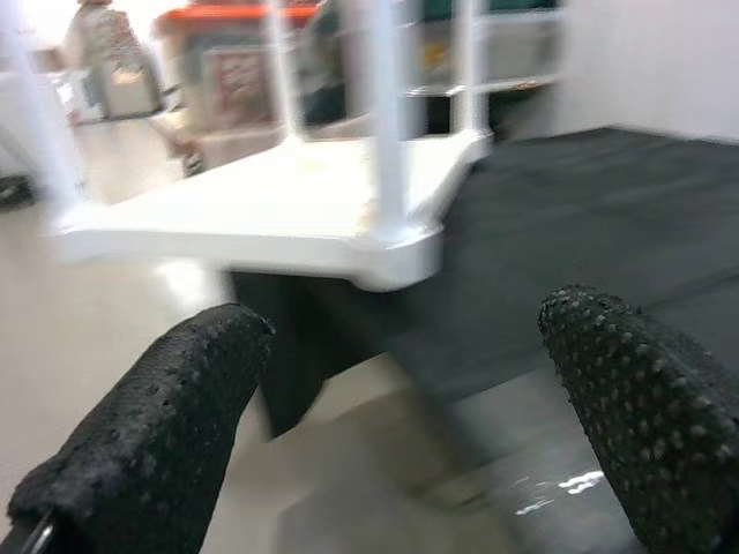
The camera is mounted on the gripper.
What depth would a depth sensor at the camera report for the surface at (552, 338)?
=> Approximately 0.099 meters.
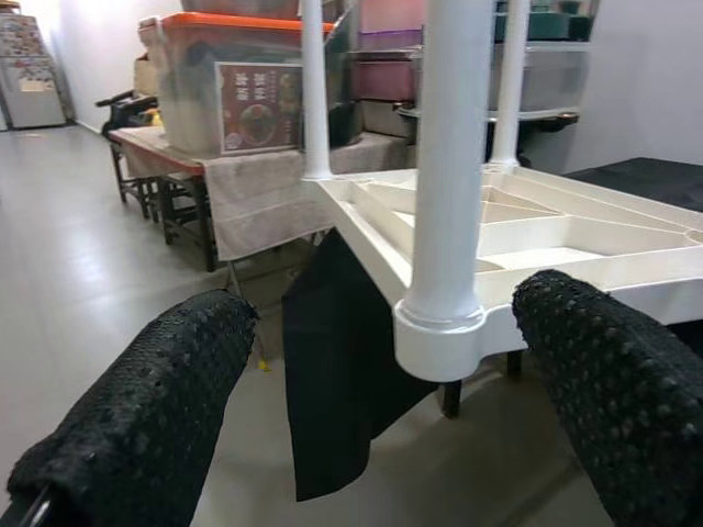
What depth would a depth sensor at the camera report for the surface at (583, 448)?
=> Approximately 0.077 meters.
